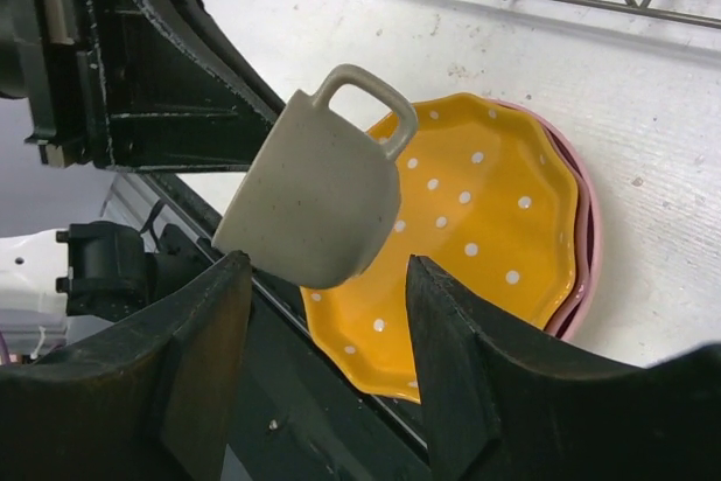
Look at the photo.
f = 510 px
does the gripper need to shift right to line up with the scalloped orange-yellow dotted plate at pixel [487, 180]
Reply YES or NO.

YES

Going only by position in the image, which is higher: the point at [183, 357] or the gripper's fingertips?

the gripper's fingertips

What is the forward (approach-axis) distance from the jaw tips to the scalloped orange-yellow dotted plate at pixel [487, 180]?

12.9 cm

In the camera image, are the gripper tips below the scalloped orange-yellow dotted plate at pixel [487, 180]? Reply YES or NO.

YES

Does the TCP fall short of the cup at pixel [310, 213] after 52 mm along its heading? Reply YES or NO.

NO

